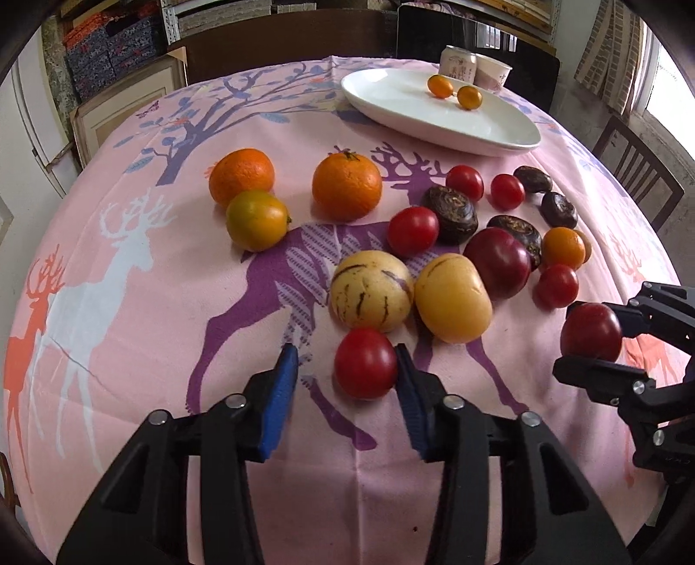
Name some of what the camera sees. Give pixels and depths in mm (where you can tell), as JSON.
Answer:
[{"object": "white plate", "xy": [416, 117]}, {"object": "red tomato", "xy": [365, 362], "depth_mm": 100}, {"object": "paper cup", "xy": [492, 73]}, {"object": "chair", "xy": [639, 173]}, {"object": "can", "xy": [458, 68]}, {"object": "pink deer-print tablecloth", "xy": [129, 304], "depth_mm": 134}]

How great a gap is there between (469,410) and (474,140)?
0.694 ft

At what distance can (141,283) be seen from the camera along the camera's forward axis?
0.469ft

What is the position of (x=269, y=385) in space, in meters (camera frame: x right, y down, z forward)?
(-0.027, 0.035, 0.088)

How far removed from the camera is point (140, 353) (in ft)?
0.39

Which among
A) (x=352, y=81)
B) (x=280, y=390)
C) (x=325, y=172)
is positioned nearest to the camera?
(x=280, y=390)

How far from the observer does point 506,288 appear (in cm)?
12.2

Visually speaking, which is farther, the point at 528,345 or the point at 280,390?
the point at 528,345

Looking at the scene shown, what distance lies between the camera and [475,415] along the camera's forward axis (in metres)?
0.07

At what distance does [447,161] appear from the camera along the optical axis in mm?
215

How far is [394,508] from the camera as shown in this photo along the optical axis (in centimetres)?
8.6

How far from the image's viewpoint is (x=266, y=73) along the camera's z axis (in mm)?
369

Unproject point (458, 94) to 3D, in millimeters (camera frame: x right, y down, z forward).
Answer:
(157, -262, 272)

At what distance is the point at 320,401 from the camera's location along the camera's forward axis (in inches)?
4.50

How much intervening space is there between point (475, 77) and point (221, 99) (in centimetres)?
43.0

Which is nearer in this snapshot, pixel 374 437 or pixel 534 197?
pixel 374 437

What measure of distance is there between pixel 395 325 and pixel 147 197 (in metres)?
0.24

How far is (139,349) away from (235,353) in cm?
6.5
